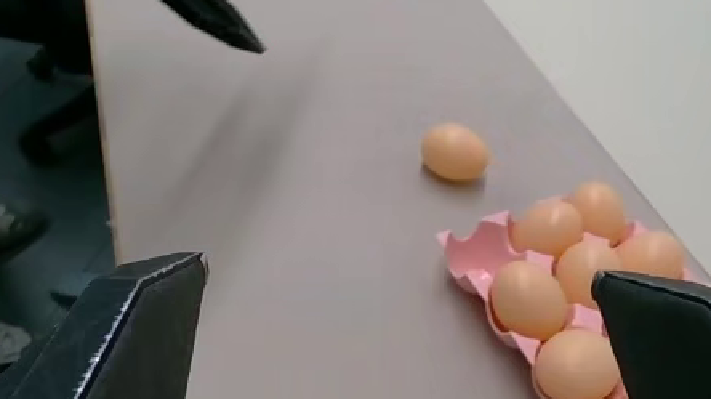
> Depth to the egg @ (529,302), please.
about 34.5 centimetres
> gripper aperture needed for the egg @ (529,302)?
about 4.4 centimetres
